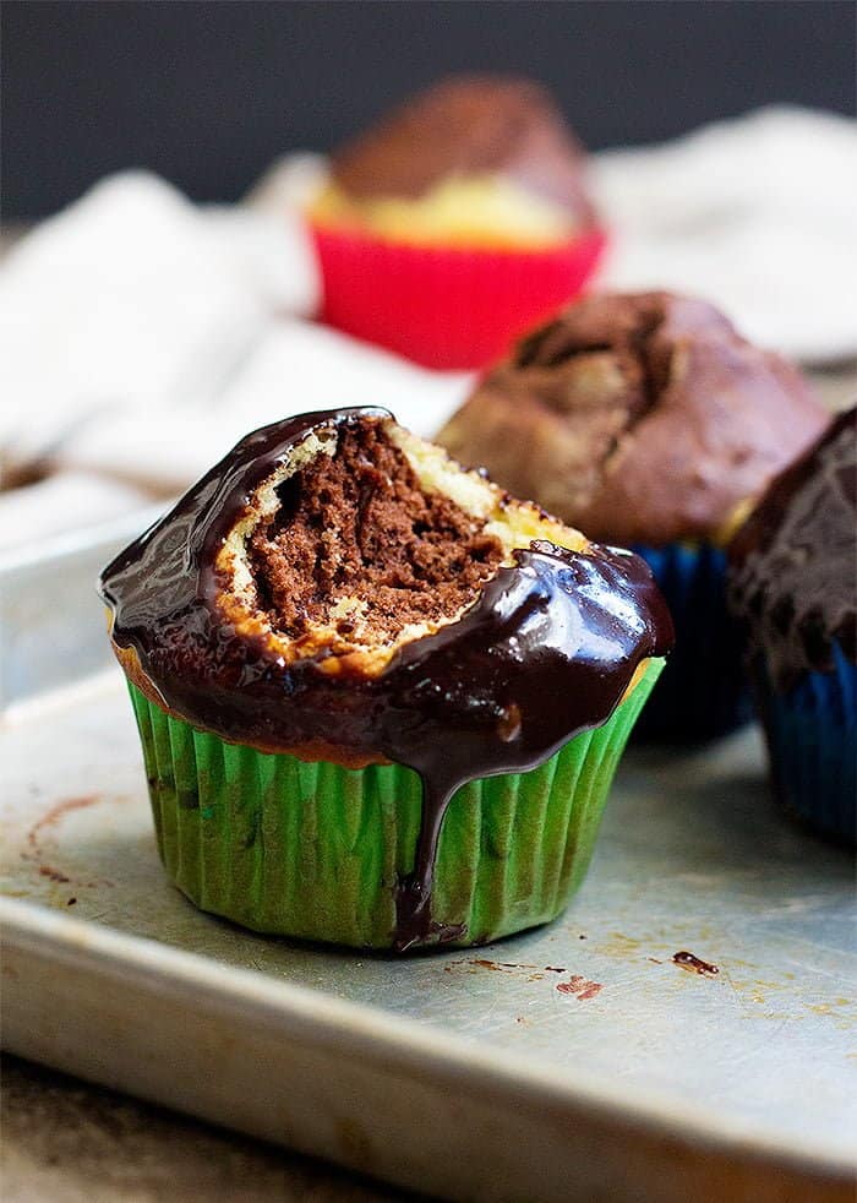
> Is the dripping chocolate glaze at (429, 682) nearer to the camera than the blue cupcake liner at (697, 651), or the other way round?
dripping chocolate glaze
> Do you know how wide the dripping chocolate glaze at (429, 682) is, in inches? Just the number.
2.6
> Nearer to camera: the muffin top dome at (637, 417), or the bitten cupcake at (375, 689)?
bitten cupcake
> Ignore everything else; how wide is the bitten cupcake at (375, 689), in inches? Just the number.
2.7
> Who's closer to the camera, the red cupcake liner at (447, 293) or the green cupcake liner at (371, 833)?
green cupcake liner
